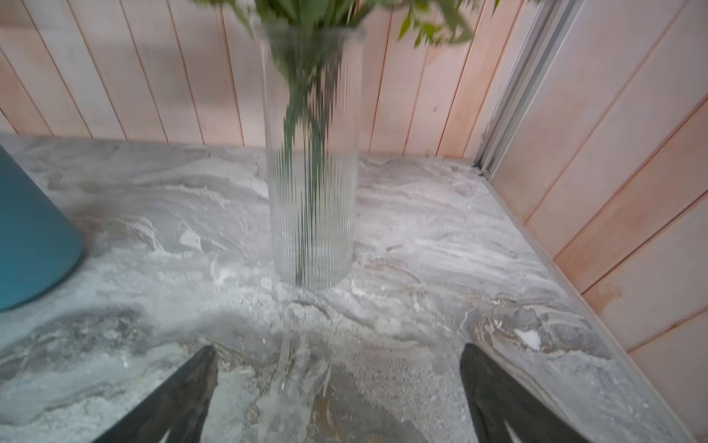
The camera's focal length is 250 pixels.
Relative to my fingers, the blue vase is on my left.
